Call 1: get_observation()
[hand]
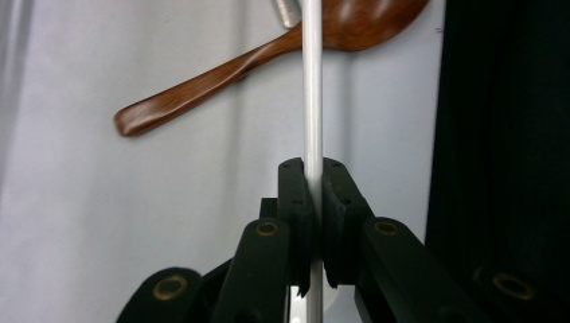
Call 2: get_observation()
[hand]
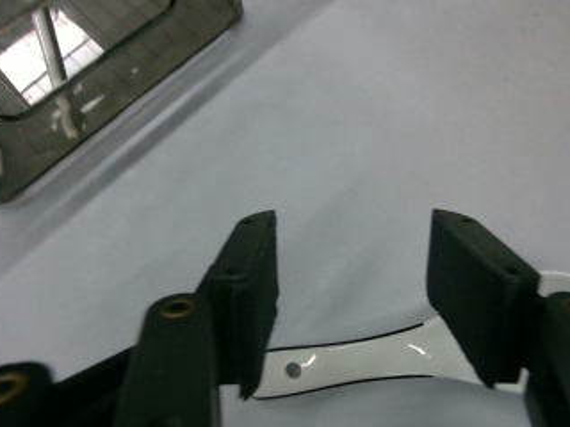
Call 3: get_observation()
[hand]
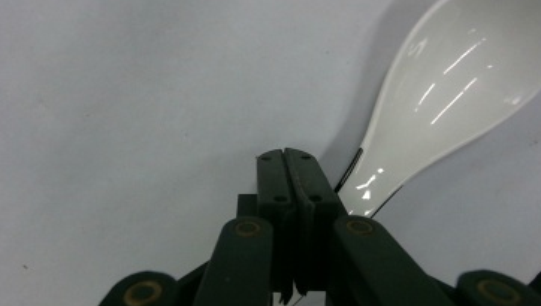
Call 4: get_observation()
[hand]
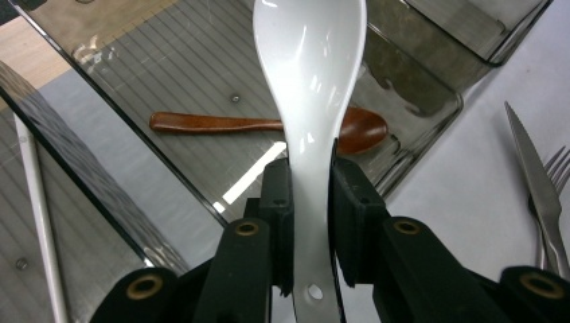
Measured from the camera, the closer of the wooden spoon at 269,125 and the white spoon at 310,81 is the white spoon.
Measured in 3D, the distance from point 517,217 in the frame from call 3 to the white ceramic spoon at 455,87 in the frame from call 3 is 5.8 centimeters.
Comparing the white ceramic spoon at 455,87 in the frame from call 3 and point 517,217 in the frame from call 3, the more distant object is point 517,217 in the frame from call 3.
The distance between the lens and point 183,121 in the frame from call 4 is 22.6 centimeters.
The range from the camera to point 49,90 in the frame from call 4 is 23.2 centimeters.
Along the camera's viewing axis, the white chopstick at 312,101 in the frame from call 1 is 9.1 centimeters out.
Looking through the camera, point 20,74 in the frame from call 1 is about 17.0 centimeters away.
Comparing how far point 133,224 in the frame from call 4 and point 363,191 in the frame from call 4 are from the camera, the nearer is point 363,191 in the frame from call 4.
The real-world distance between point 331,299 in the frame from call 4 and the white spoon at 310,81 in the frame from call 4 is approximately 6.9 centimeters.
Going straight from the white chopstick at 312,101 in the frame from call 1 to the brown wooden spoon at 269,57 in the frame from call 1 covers 7.8 centimeters.
